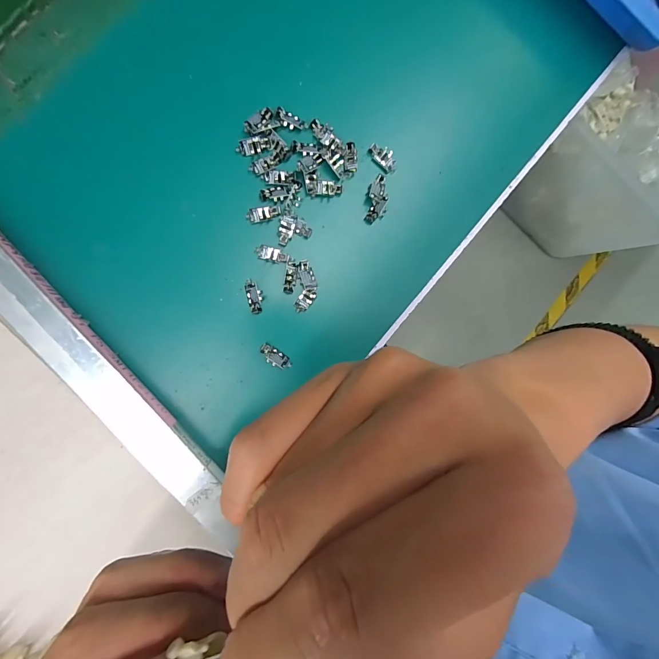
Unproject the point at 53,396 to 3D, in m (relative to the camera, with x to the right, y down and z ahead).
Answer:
(-0.195, 0.048, 0.252)

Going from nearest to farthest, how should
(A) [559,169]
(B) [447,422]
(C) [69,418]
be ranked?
1. (B) [447,422]
2. (C) [69,418]
3. (A) [559,169]

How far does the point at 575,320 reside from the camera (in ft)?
4.107

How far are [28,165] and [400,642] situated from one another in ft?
1.152

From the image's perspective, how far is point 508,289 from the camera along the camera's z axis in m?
1.091

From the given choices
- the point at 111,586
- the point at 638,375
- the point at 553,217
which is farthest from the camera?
the point at 553,217

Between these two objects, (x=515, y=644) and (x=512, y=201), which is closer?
(x=515, y=644)

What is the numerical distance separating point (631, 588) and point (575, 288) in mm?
1224

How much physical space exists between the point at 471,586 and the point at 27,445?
0.312 meters

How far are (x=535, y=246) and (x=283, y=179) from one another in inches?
41.01

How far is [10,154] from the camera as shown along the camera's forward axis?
25.6cm

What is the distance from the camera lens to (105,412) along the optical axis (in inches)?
9.61

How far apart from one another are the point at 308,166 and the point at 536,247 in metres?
1.031

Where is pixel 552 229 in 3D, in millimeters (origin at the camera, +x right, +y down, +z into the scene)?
(633, -283, 1011)

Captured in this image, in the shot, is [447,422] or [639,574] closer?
[447,422]

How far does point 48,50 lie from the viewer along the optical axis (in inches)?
10.15

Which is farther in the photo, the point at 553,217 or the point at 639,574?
the point at 553,217

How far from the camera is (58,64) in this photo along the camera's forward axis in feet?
0.851

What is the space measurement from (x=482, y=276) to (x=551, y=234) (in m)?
0.221

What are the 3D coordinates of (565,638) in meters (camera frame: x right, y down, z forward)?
(0.105, 0.137, 0.158)

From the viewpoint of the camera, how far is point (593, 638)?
0.511 feet

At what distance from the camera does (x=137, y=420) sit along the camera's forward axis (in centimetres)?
24.9

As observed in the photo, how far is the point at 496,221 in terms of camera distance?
103.5 centimetres
